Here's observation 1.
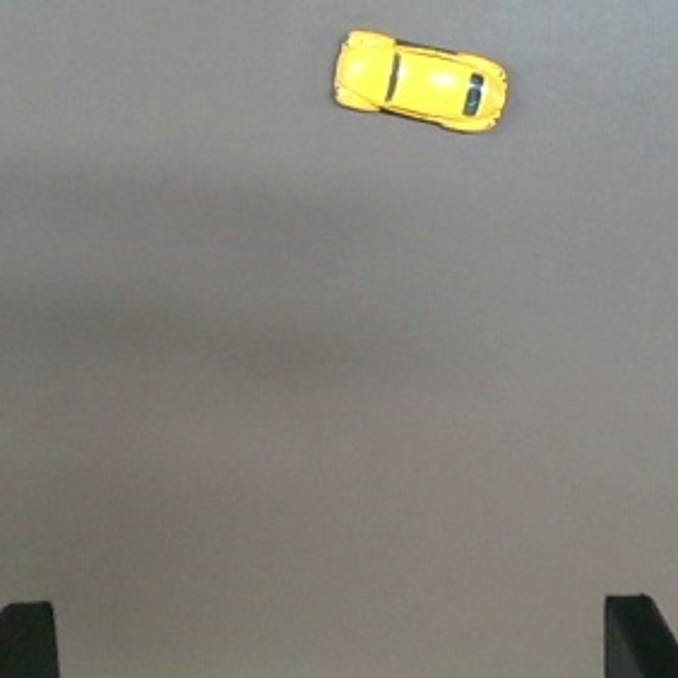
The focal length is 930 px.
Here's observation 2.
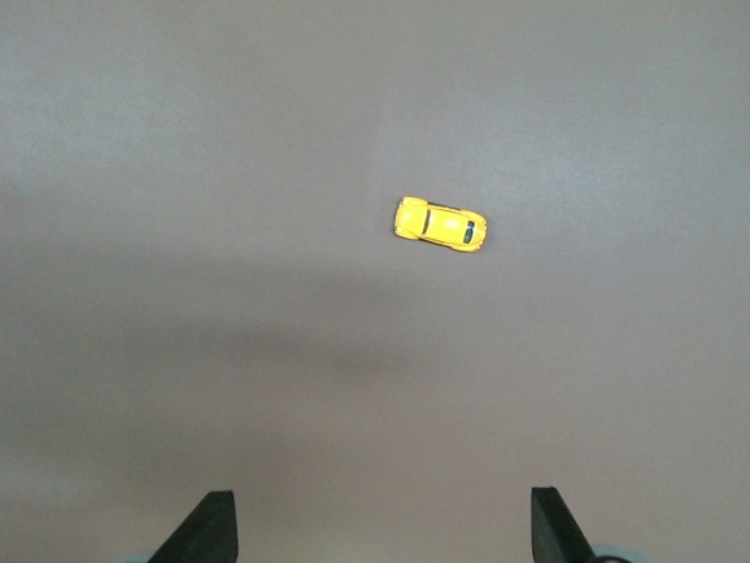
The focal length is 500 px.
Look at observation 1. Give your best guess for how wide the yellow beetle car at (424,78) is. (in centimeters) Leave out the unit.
4.2
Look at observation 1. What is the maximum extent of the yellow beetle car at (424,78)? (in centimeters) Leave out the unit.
10.5
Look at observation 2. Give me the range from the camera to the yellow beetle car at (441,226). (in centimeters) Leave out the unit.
55.1
